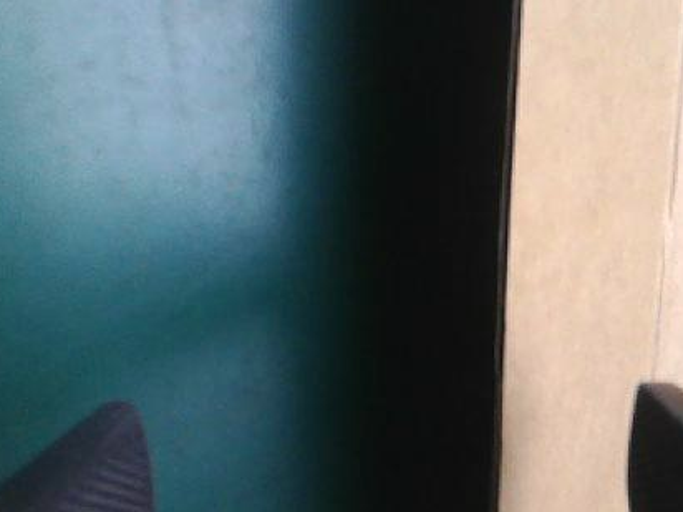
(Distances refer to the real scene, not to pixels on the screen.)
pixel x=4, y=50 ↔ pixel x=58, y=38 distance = 9 mm
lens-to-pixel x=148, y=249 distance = 158 mm
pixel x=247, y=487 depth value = 176 mm
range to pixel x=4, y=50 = 141 mm
